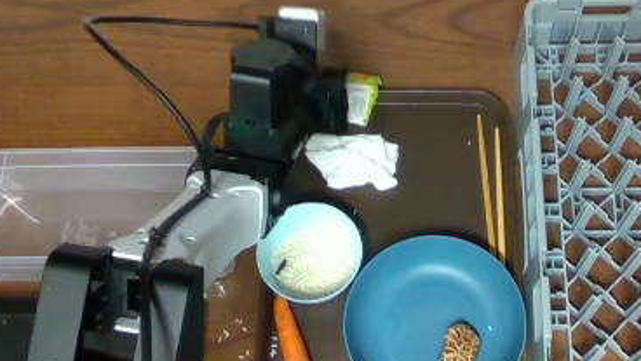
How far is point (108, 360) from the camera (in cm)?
49.9
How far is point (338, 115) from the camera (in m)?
0.819
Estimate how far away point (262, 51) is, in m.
0.701
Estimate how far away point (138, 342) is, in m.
0.478
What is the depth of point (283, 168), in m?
0.717
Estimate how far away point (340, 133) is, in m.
0.832
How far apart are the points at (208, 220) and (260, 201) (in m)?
0.084
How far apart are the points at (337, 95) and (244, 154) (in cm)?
13.2
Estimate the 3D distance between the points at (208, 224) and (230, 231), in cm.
4.1
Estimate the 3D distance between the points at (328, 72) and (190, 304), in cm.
39.4
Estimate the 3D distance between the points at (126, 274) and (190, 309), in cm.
5.3
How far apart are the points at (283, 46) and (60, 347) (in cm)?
34.5
